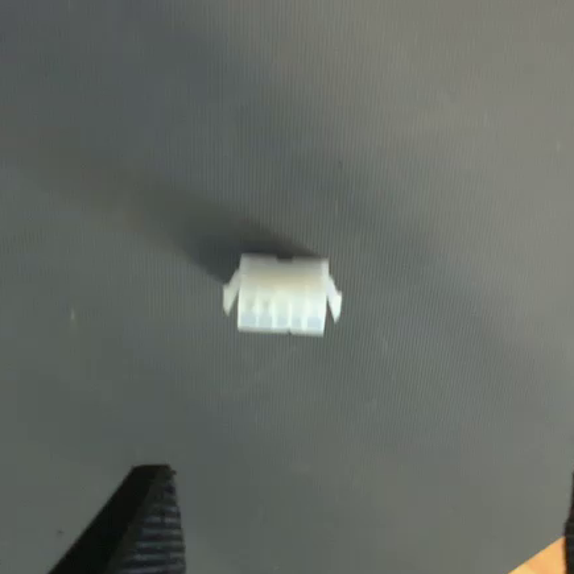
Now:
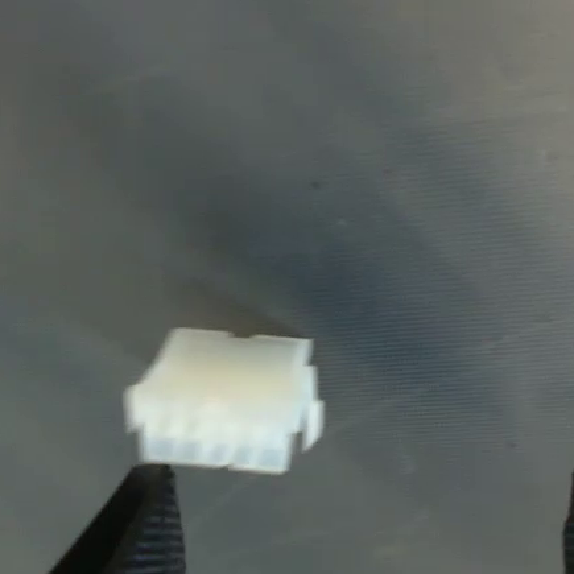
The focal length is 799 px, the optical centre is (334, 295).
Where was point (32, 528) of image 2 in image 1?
[123, 401]
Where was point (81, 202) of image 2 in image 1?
[188, 172]
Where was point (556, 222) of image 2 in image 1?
[478, 186]
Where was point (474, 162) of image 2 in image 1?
[432, 150]
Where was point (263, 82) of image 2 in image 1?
[310, 100]
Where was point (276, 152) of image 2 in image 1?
[314, 142]
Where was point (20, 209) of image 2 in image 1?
[147, 176]
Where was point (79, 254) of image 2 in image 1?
[182, 205]
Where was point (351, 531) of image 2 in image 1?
[345, 393]
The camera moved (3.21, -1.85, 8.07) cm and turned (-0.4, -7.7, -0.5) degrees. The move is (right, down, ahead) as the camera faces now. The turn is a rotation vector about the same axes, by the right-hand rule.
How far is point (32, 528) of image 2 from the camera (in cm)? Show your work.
Same point in image 1: (123, 401)
Lens distortion: small
Corrected for the turn = (123, 401) rotated by (0.4, 7.7, 0.5) degrees = (234, 391)
Disparity in x = 234 − 32 = 202 px
Pixels from centre = 234 − 334 = -100 px
Depth = (focal length × move right − pixels from centre × move ahead) ÷ disparity = (799 × 3.21 − (-100) × 8.07) ÷ 202 = (2564.79 − (-807)) ÷ 202 = 3371.79 ÷ 202 = 16.7 cm
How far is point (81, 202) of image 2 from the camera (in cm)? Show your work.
Same point in image 1: (188, 172)
Lens distortion: small
Corrected for the turn = (188, 172) rotated by (0.4, 7.7, 0.5) degrees = (298, 167)
Disparity in x = 298 − 81 = 217 px
Pixels from centre = 298 − 334 = -36 px
Depth = (focal length × move right − pixels from centre × move ahead) ÷ disparity = (799 × 3.21 − (-36) × 8.07) ÷ 217 = (2564.79 − (-290.52)) ÷ 217 = 2855.31 ÷ 217 = 13.2 cm
